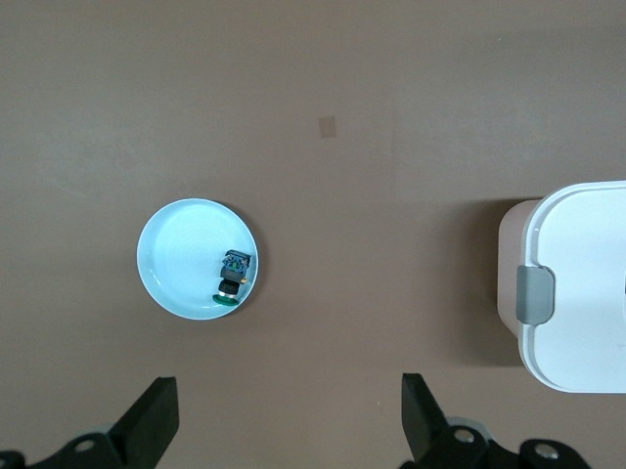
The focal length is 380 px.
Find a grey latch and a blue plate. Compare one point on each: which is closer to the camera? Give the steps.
Grey latch: pixel (535, 280), depth ~ 40.9 cm
Blue plate: pixel (186, 239), depth ~ 57.8 cm
Comparison: 40.9 < 57.8
Answer: grey latch
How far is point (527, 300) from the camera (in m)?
0.412
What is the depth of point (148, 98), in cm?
55.6
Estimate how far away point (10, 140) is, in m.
0.575
